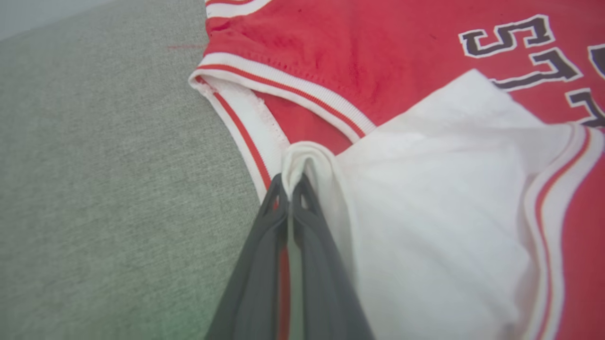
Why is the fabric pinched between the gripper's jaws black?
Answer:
It isn't black; it's white.
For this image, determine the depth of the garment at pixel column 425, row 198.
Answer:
Close to 9.5cm.
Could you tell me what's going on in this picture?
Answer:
A gripper is pinching a fold of white fabric on a red sports jersey with striped trim, which lies on a grey surface.
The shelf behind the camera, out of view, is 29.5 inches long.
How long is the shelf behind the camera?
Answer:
29.5 inches
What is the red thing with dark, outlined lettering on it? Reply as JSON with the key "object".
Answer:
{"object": "sports jersey"}
